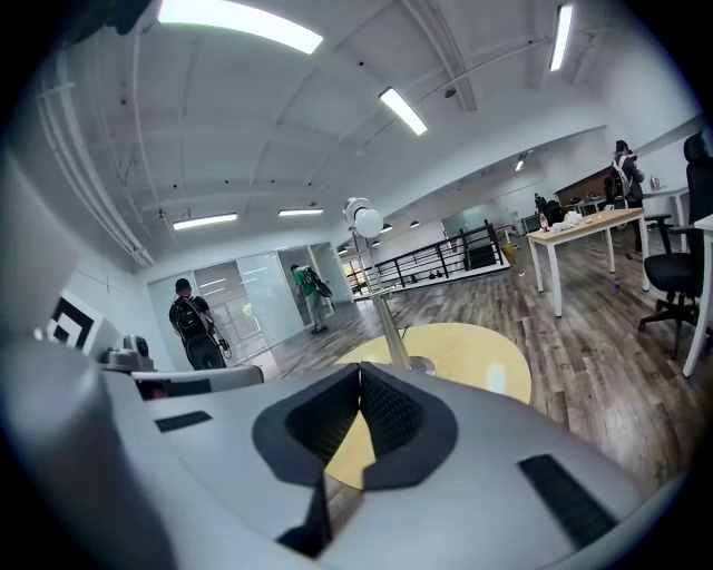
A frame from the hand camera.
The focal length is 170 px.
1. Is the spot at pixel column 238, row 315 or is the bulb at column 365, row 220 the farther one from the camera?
spot at pixel column 238, row 315
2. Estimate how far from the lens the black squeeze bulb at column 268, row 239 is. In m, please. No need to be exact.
can't see any black squeeze bulb
